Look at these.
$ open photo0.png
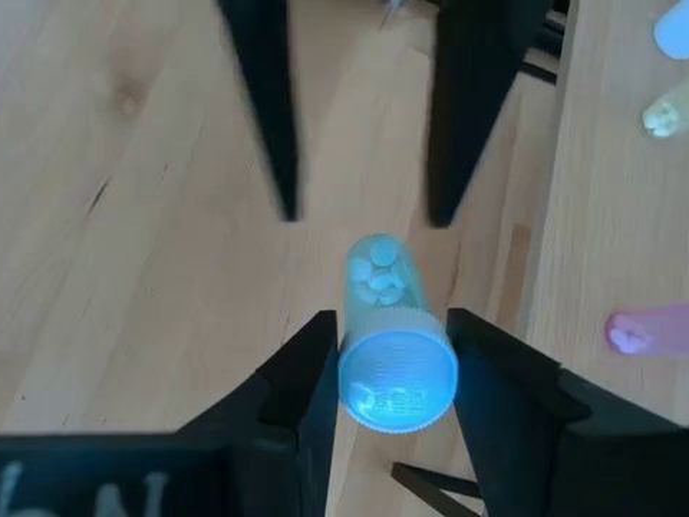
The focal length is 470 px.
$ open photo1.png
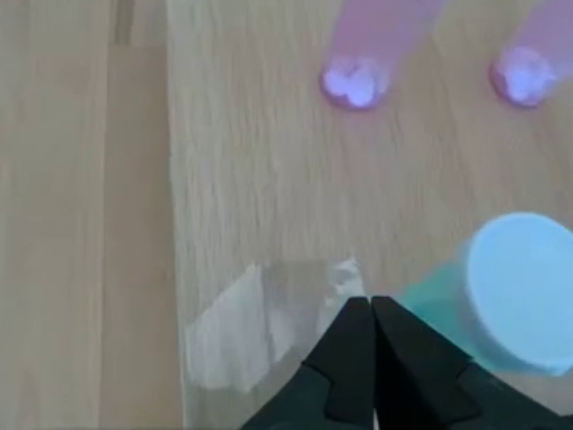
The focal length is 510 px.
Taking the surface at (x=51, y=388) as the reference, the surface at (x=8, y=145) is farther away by four centimetres.
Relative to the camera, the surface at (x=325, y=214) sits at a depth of fifteen centimetres.
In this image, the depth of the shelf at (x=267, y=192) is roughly fifteen centimetres.
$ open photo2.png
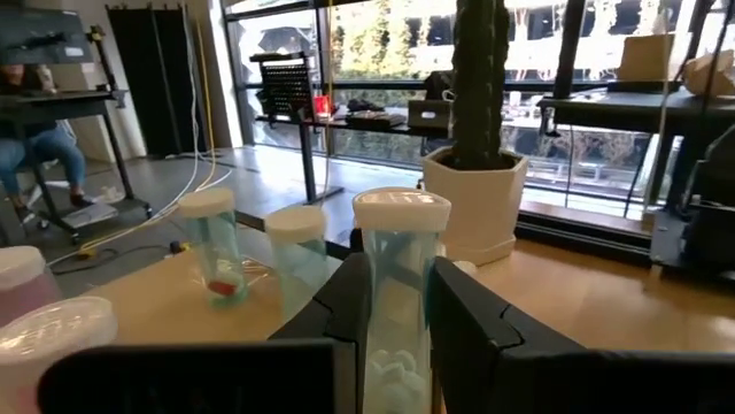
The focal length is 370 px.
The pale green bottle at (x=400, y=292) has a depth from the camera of ten centimetres.
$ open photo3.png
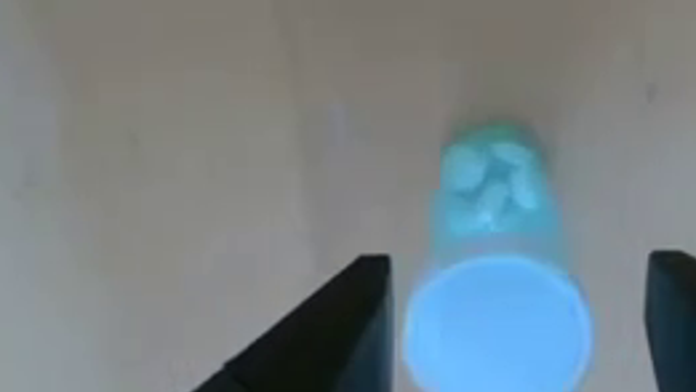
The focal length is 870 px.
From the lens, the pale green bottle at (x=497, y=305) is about eleven centimetres away.
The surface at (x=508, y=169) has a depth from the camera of sixteen centimetres.
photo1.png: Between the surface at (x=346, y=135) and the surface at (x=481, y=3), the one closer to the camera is the surface at (x=346, y=135).
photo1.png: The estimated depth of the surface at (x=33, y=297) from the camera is twenty-seven centimetres.
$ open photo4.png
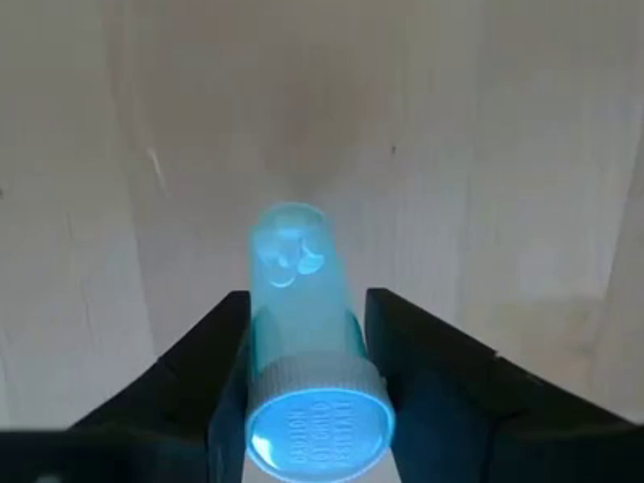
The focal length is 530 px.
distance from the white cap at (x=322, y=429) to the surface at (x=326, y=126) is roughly nine centimetres
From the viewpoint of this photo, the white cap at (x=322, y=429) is eight centimetres away.
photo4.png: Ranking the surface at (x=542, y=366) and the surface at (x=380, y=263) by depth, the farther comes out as the surface at (x=542, y=366).
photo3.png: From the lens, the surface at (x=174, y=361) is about twenty-one centimetres away.
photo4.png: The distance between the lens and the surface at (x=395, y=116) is fourteen centimetres.
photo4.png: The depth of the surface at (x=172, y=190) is fourteen centimetres.
